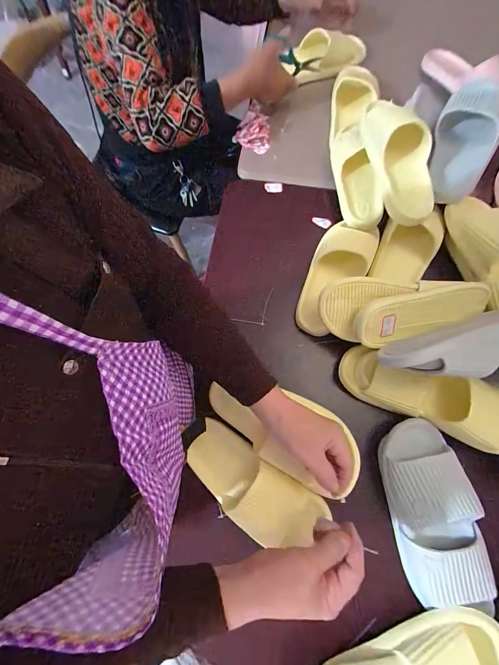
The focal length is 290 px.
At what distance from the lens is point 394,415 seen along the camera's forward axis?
50.9 centimetres

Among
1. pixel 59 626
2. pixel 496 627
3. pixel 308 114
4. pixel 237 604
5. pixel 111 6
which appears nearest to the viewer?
pixel 59 626

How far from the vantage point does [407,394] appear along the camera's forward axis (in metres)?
0.44

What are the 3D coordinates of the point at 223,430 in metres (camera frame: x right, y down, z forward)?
(-0.043, 0.162, 0.476)

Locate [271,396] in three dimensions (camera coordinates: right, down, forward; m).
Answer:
(0.025, 0.073, 0.326)

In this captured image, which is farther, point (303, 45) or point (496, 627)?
point (303, 45)

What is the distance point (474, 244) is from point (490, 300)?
103mm

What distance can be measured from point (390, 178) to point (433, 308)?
0.850ft

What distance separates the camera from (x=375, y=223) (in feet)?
1.83

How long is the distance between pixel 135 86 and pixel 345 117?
0.43 metres

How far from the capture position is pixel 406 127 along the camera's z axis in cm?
47.9

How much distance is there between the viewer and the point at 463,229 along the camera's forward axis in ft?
1.70

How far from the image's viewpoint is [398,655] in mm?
361

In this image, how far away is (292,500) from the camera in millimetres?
401

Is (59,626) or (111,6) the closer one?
(59,626)

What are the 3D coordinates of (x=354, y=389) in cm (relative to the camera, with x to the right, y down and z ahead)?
(18.0, 9.8, 49.1)

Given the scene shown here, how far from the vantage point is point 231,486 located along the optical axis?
0.44 m

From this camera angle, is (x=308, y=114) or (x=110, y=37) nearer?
(x=110, y=37)

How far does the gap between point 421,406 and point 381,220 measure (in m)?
0.35

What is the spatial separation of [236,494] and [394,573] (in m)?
0.27

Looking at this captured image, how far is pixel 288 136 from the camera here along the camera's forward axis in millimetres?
666

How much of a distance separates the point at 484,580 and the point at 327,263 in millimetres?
516

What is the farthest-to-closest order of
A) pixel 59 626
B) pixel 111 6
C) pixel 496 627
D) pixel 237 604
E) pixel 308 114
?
pixel 308 114 > pixel 111 6 > pixel 496 627 > pixel 237 604 > pixel 59 626
